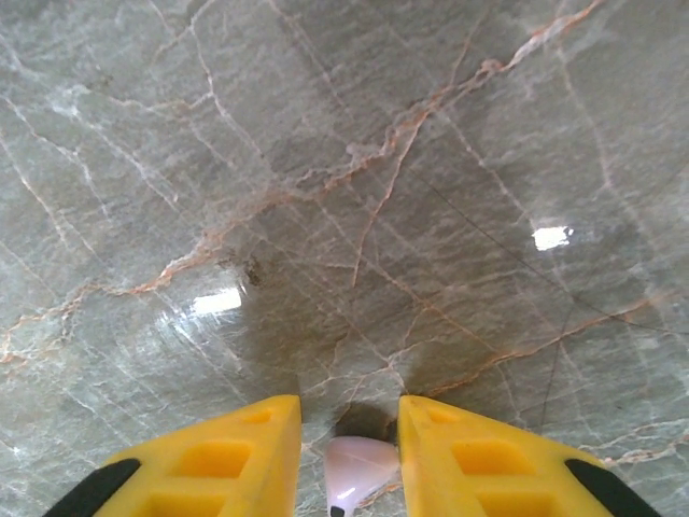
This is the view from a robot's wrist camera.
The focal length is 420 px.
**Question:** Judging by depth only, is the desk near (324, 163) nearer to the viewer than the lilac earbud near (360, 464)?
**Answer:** Yes.

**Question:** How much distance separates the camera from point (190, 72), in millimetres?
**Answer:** Approximately 62 mm.

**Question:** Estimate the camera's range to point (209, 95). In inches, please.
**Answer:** Depth: 2.5 in.

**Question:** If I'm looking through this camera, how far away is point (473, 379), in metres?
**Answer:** I'd estimate 0.084 m.

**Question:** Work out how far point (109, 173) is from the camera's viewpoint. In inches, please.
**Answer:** I'd say 2.8 in.

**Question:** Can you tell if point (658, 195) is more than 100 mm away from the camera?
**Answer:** No.

